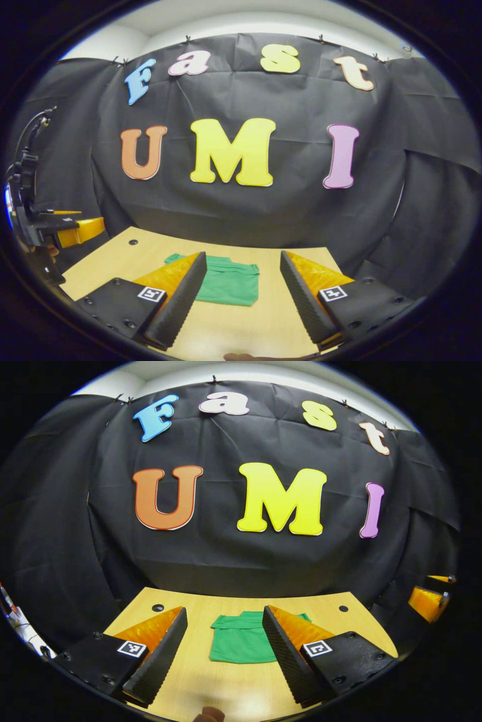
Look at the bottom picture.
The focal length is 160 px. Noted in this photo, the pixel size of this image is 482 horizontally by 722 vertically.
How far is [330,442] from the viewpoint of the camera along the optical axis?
47.4 cm

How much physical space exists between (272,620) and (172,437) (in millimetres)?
702

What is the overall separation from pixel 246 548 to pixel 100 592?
0.760 m

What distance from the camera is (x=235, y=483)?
52.0cm

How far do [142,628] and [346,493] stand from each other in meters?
0.729

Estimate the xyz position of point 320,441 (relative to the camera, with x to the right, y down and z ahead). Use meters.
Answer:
(0.338, -0.461, 0.474)

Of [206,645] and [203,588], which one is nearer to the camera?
[206,645]

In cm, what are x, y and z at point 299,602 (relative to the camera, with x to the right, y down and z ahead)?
(27.6, 31.4, 65.6)

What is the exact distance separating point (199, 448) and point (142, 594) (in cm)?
76.1

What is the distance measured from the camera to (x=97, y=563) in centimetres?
51.8

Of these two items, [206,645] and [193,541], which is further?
[193,541]

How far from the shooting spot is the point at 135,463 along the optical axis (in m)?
0.465

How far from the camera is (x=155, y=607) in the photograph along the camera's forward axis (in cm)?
55.7

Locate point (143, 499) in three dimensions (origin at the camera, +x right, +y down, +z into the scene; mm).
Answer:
(-368, -188, 515)

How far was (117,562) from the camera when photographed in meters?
0.590

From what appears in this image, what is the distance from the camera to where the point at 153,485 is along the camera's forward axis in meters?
0.506

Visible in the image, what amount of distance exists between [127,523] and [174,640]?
2.045 feet

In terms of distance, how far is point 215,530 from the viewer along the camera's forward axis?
563 millimetres

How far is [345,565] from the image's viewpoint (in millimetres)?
628

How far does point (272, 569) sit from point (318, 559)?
0.649ft
